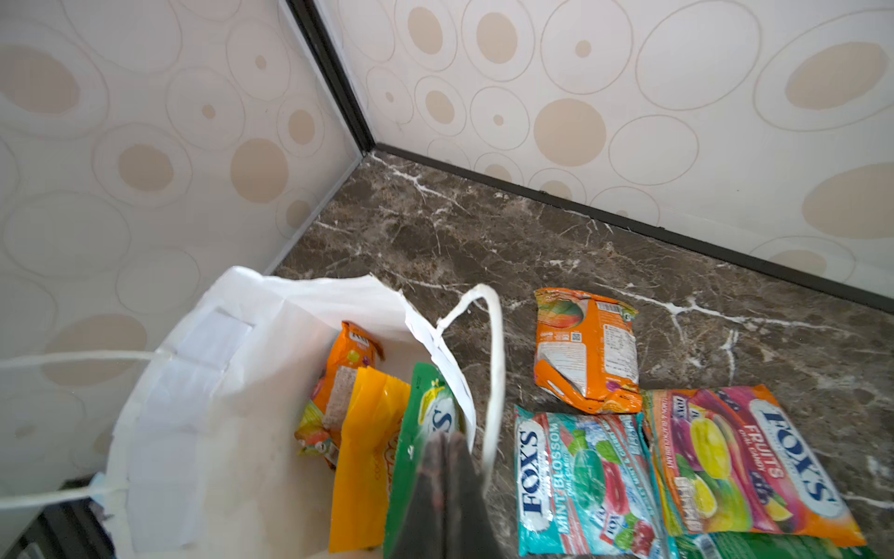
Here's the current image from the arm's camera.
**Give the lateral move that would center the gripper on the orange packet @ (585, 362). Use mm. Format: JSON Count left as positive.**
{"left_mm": -165}

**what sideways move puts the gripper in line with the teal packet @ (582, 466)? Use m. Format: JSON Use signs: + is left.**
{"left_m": -0.144}

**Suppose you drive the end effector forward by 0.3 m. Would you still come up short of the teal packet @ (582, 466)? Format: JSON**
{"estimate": false}

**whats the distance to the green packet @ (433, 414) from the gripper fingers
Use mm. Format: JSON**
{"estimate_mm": 169}

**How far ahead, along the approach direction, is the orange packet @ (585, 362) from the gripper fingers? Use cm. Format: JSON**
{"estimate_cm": 22.1}

